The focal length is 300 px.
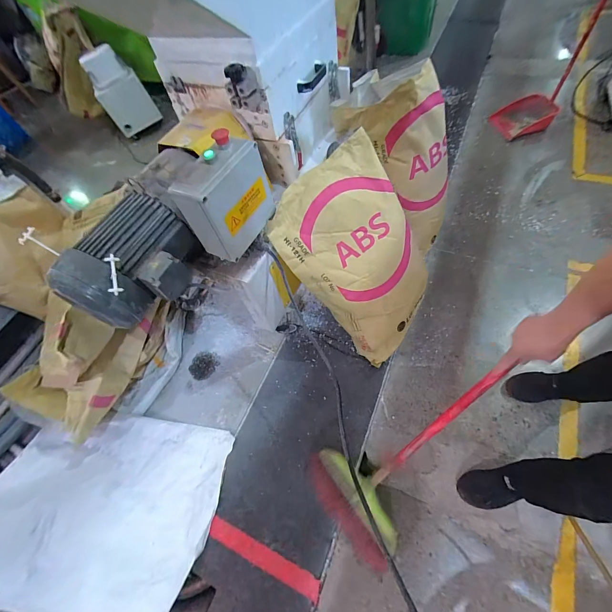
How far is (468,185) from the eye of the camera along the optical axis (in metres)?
1.484

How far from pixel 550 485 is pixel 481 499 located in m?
0.340

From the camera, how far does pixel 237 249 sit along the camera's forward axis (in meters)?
0.732

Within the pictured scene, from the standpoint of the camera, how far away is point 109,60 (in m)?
1.768

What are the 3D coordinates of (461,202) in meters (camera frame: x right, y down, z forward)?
(0.742, -0.496, 1.447)

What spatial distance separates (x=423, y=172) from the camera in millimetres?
1021

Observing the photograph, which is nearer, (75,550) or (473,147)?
(75,550)

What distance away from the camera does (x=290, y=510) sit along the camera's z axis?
93.6 cm

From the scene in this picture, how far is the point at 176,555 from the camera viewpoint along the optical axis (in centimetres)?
86.5

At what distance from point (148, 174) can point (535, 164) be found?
5.800 feet

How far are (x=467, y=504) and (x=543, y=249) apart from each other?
103.8 centimetres

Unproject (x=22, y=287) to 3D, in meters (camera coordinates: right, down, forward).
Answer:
(-1.014, -0.066, 1.084)

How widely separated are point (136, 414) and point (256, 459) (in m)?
0.478

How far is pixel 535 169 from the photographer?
1499 mm

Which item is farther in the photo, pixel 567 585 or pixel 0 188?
pixel 0 188

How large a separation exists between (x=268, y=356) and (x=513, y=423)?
2.821 ft

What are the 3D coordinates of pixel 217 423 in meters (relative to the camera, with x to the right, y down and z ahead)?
(-0.315, 0.418, 1.077)

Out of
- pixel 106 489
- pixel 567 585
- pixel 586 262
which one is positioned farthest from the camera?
pixel 586 262

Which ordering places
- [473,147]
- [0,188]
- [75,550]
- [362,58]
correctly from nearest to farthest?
[75,550], [0,188], [473,147], [362,58]

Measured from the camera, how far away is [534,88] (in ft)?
5.633

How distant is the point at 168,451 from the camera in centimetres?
104.6

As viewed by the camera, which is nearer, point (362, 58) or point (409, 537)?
point (409, 537)

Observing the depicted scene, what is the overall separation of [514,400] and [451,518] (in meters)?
0.422
